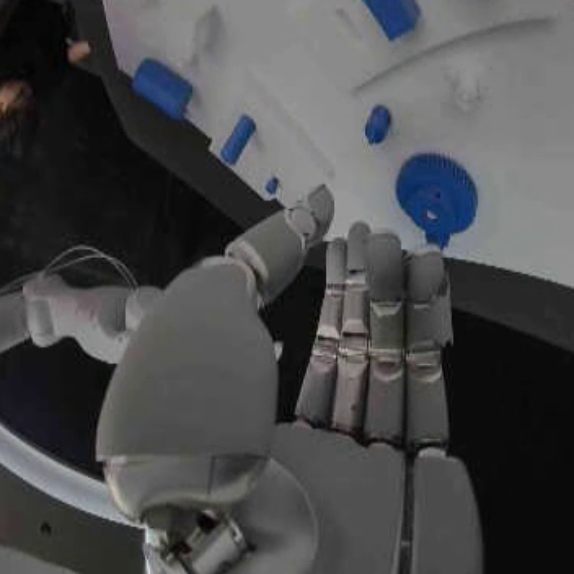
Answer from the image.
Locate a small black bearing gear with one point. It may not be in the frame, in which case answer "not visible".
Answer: not visible
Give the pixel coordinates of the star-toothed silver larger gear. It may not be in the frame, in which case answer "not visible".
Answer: not visible
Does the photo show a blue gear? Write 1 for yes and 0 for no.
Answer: 1
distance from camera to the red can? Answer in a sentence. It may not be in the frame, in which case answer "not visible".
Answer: not visible
